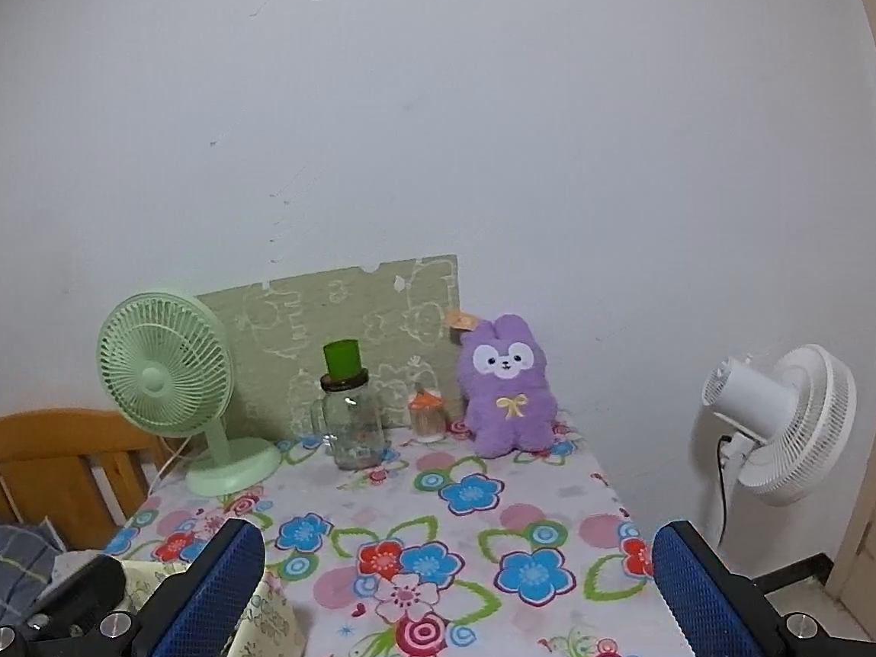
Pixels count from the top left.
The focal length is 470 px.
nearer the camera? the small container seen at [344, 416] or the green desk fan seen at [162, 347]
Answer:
The green desk fan.
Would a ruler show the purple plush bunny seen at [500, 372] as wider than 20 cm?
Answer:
No.
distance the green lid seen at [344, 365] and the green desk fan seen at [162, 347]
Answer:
25.4 cm.
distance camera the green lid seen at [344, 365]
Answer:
63.8 cm.
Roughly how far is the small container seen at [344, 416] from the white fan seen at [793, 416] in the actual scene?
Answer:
70.3 cm.
